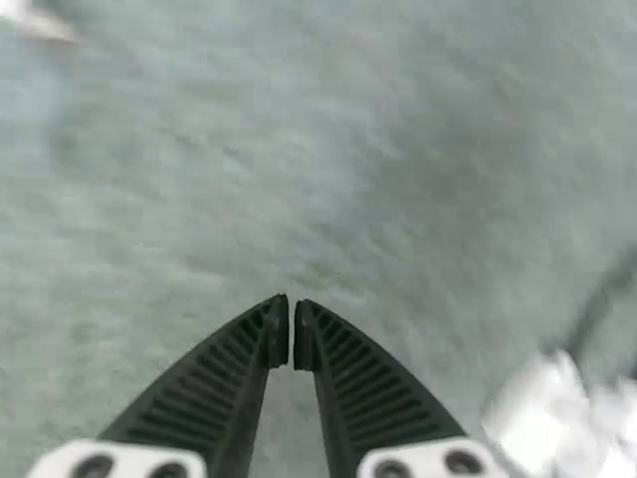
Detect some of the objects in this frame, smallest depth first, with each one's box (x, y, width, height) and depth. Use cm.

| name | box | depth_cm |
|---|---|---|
| white object | [27, 440, 179, 38] | 7.0 |
| white object | [483, 352, 106, 125] | 24.7 |

